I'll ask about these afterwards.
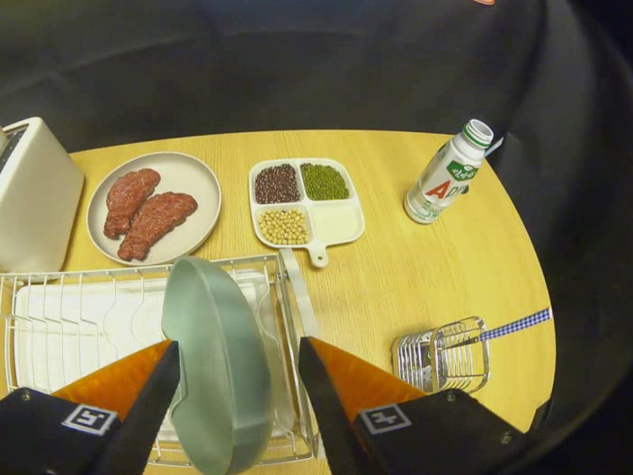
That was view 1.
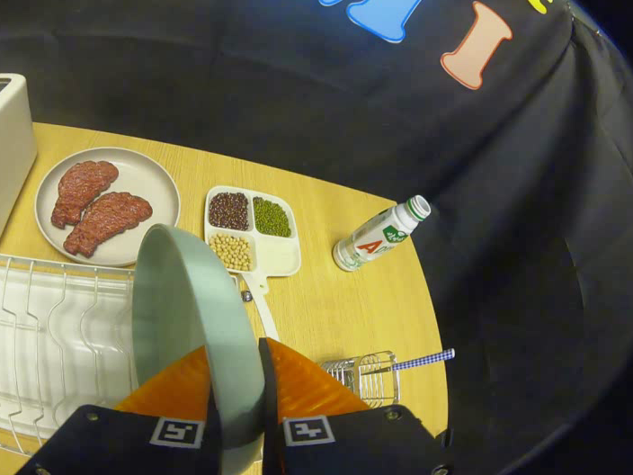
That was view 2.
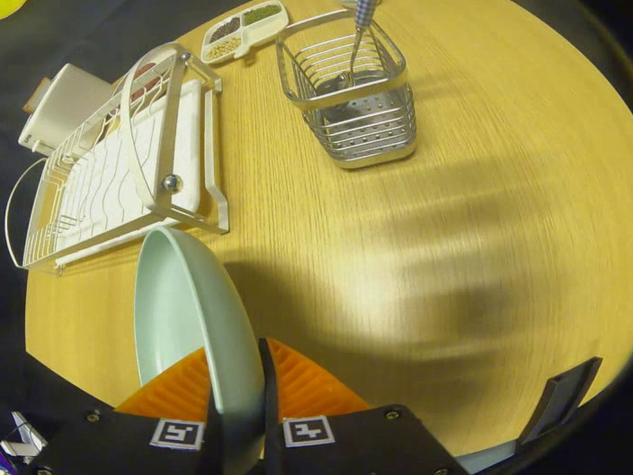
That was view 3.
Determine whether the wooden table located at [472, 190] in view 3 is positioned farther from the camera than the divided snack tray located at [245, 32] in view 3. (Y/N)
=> N
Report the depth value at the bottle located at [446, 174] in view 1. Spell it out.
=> thirty-five centimetres
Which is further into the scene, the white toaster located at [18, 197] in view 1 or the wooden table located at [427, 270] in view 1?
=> the wooden table
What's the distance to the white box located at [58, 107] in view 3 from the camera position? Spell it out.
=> thirty-three centimetres
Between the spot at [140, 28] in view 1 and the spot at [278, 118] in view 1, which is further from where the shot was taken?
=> the spot at [278, 118] in view 1
